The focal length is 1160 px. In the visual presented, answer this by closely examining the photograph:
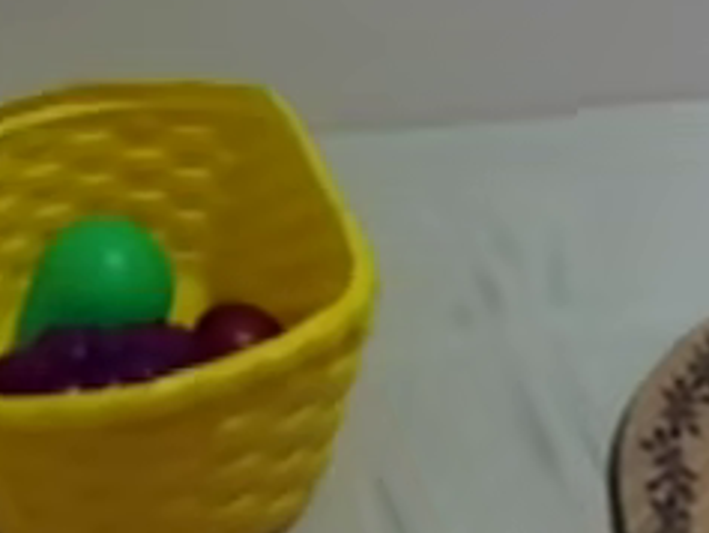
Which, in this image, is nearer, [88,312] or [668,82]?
[88,312]

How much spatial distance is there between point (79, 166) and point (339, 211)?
184 millimetres

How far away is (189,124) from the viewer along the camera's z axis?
57.4 centimetres

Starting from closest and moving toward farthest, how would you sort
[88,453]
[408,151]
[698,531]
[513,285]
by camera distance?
1. [88,453]
2. [698,531]
3. [513,285]
4. [408,151]

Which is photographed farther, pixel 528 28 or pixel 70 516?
pixel 528 28

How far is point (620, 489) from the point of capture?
1.535 feet

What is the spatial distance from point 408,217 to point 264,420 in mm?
267

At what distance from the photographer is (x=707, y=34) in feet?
2.488

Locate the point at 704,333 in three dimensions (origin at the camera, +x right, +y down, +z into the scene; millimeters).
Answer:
(170, 30, 545)

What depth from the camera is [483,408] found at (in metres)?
0.524

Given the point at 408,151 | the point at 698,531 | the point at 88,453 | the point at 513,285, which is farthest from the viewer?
the point at 408,151

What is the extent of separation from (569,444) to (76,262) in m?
0.242

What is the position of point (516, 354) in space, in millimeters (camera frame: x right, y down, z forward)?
(78, 42, 554)

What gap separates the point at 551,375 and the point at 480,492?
0.084 meters

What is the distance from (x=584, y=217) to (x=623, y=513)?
0.756 feet

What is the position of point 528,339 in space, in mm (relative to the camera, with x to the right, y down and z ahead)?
(85, 35, 563)

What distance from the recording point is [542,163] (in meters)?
0.700

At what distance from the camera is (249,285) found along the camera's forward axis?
57.2 cm

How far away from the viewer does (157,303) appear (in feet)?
1.762

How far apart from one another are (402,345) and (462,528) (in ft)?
0.402

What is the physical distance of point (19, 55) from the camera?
68.8 centimetres

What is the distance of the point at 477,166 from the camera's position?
701 mm
